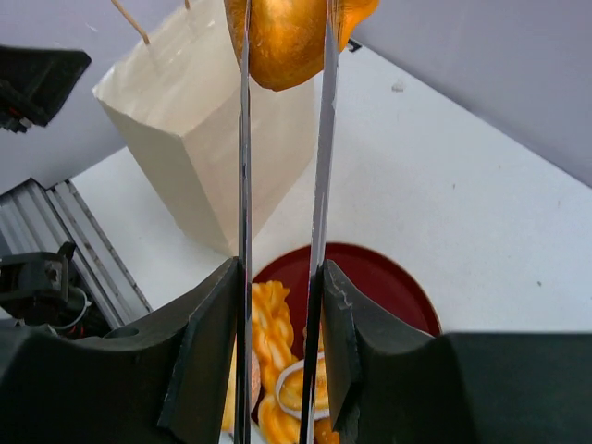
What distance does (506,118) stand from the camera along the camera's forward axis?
0.682 meters

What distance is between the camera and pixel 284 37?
16.8 centimetres

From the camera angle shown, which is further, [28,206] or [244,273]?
[28,206]

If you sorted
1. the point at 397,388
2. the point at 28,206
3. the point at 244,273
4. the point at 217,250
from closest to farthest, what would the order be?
the point at 397,388, the point at 244,273, the point at 217,250, the point at 28,206

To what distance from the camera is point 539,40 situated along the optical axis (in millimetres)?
557

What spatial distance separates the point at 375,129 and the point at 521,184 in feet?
0.924

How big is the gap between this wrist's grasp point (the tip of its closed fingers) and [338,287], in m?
0.043

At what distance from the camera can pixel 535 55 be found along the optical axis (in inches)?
22.60

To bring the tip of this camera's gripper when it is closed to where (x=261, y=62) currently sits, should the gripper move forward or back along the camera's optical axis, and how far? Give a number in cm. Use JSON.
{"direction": "forward", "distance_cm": 2.4}

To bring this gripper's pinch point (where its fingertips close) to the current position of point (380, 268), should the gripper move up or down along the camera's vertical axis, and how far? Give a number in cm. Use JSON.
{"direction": "down", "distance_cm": 4.9}

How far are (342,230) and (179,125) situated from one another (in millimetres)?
349

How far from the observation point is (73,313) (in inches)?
21.15

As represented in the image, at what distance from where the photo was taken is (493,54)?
0.626 meters

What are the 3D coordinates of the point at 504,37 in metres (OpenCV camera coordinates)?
(0.346, -0.315, 0.594)

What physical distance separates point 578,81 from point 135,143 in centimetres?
64.6

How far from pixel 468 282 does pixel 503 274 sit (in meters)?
0.058

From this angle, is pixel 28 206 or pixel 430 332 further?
pixel 28 206

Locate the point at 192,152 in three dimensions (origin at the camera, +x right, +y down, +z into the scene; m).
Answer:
(-0.101, -0.073, 0.353)

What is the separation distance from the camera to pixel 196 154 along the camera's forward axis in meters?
0.359

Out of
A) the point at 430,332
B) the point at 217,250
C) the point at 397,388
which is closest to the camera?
the point at 397,388

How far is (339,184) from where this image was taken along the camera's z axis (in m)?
0.660

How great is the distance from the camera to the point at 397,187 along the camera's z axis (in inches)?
25.56

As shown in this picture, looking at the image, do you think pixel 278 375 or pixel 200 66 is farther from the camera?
pixel 278 375

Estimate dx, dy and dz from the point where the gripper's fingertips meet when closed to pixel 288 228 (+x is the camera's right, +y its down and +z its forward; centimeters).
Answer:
(-0.8, -1.4, 47.4)

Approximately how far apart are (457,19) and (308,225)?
0.452 meters

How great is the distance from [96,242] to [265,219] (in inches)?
12.17

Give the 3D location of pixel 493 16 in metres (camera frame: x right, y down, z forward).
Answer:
(0.324, -0.347, 0.588)
